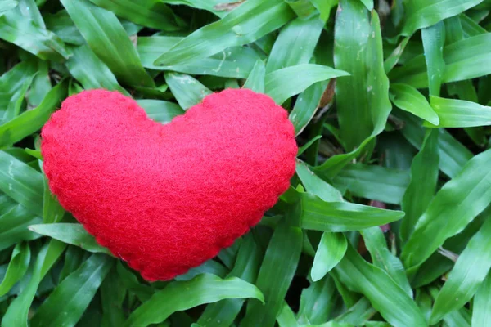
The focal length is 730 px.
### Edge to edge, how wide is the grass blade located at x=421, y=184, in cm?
Close to 0.9 centimeters.

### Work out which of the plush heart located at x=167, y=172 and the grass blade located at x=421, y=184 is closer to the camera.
The plush heart is closer to the camera.

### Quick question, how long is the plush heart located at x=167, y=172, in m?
0.074 meters.

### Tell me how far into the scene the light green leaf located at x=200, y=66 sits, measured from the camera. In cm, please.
The depth is 25.2 centimeters.

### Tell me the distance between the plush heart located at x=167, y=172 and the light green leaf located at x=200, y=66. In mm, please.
About 52 millimeters apart.

